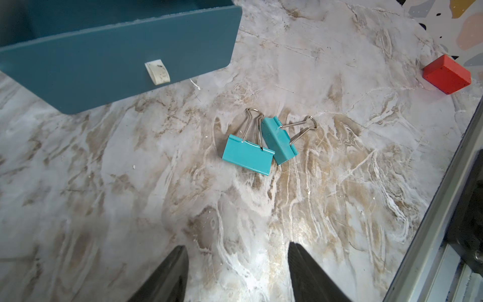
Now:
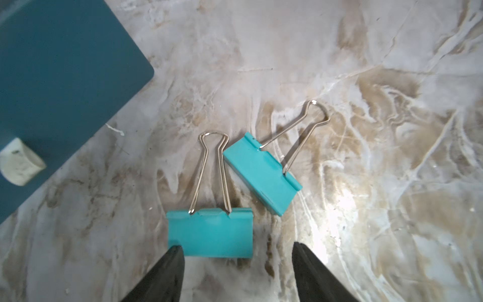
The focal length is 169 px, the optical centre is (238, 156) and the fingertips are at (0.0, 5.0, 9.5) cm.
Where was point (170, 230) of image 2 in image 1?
[227, 145]
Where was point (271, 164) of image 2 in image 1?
[285, 137]
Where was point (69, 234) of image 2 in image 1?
[146, 132]
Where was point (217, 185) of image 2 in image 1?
[251, 138]
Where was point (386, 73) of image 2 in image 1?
[347, 119]
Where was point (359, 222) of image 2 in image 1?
[321, 185]
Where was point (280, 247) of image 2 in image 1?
[278, 184]
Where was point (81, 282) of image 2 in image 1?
[146, 164]
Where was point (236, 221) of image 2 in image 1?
[264, 153]
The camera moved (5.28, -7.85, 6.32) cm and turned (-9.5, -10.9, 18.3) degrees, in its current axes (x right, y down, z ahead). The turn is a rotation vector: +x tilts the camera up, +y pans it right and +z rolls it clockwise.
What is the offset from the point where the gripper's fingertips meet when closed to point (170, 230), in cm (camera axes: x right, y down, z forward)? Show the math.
Match in image 1: (227, 145)
Lens distortion: small
Corrected for the turn = (227, 145) rotated by (9.5, 10.9, -18.3) degrees = (251, 116)
Shift in y = 116 − 230 = -114 px
Pixels from centre = 116 − 156 = -40 px
Depth = (focal length × move down − pixels from centre × move ahead) ÷ shift = (169 × (-7.85) − (-40) × 6.32) ÷ (-114) = (-1326.65 − (-252.8)) ÷ (-114) = -1073.85 ÷ (-114) = 9.4 cm
Right of the camera ≈ -3.8 cm
Down from the camera ≈ 3.8 cm
Offset = (right, down, depth) − fingertips = (-3.8, 3.8, 9.4) − (0.0, 5.0, 9.5) = (-3.8, -1.2, -0.1) cm
Between the fingers? maybe
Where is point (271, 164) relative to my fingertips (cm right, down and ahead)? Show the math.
Match in image 1: (285, 137)
Lens distortion: small
Corrected for the turn = (285, 137) rotated by (9.5, 10.9, -18.3) degrees = (310, 85)
Shift in y = 85 − 164 = -79 px
Pixels from centre = 85 − 156 = -71 px
Depth = (focal length × move down − pixels from centre × move ahead) ÷ shift = (169 × (-7.85) − (-71) × 6.32) ÷ (-79) = (-1326.65 − (-448.72)) ÷ (-79) = -877.93 ÷ (-79) = 11.1 cm
Right of the camera = (x − centre x) × depth ÷ focal length = (271 − 238) × 11.1 ÷ 169 = 2.2 cm
Down from the camera = (y − centre y) × depth ÷ focal length = (164 − 156) × 11.1 ÷ 169 = 0.5 cm
Offset = (right, down, depth) − fingertips = (2.2, 0.5, 11.1) − (0.0, 5.0, 9.5) = (2.2, -4.5, 1.6) cm
Between the fingers? no
